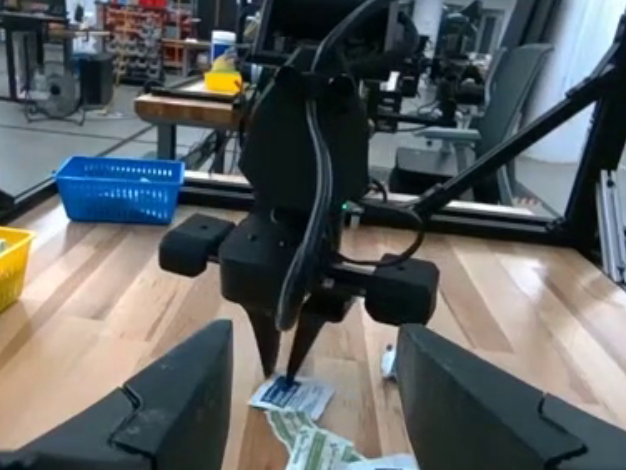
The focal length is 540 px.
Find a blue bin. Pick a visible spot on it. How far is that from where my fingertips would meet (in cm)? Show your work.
Where the fingertips would meet: pixel (324, 357), depth: about 11.0 cm
Blue bin: pixel (122, 190), depth: about 65.9 cm
Ahead = object depth - fingertip depth = 65.9 - 11.0 = 54.9 cm
Right of the fingertips: about -19.6 cm
Down from the fingertips: about -10.7 cm
Straight-line distance = sqrt(ahead^2 + right^2 + down^2) = sqrt(54.9^2 + (-19.6)^2 + (-10.7)^2) = 59.3 cm
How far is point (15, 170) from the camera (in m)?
3.185
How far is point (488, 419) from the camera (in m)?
0.072
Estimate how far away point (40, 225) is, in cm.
65.1
